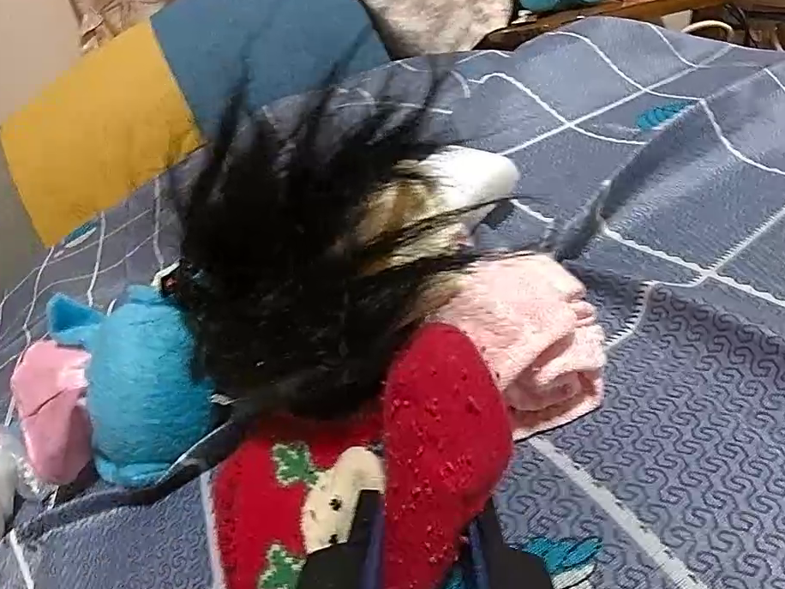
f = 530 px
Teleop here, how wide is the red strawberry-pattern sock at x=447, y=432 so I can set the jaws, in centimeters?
Around 2.3 cm.
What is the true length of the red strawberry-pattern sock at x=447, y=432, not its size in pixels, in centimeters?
Around 5.2 cm.
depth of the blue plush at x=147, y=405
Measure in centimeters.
Around 18.3 cm.
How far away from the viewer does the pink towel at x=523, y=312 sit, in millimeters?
Around 137 mm.
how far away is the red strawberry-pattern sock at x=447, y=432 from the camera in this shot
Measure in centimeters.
Around 10.1 cm.
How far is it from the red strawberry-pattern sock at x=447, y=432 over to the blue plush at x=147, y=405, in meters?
Around 0.137 m.
